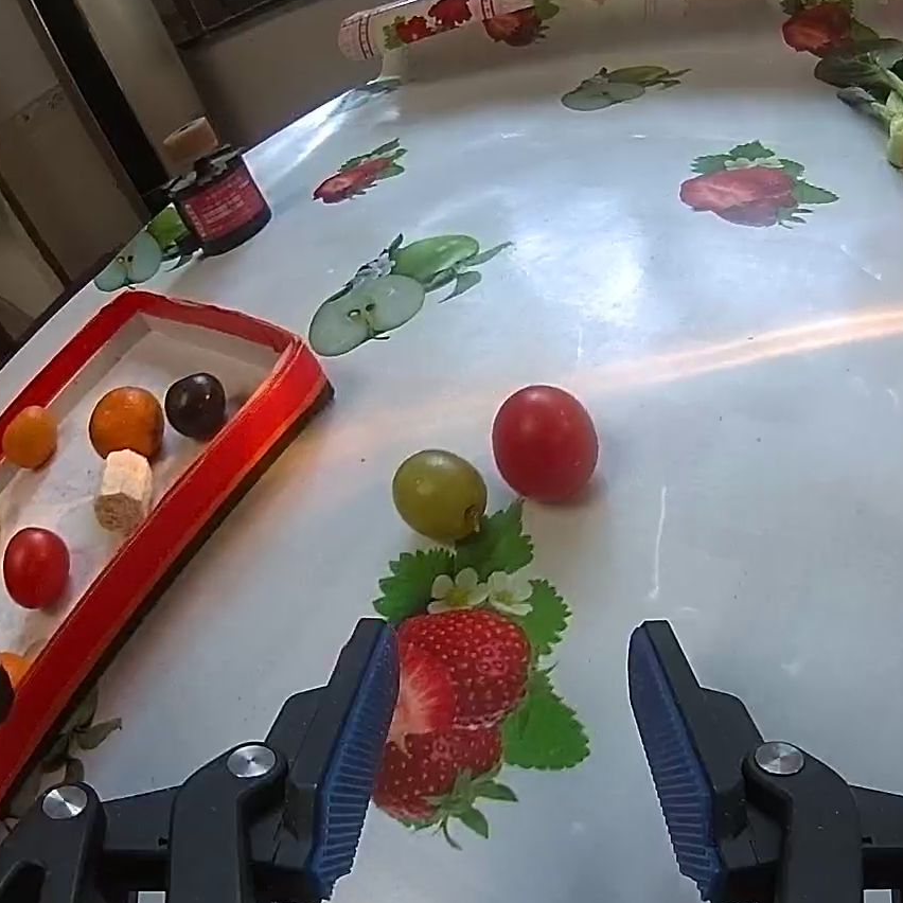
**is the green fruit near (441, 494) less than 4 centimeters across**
yes

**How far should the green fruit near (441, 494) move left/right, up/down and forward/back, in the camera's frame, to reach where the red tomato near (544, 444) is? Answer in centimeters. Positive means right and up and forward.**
[2.8, 1.4, -0.6]

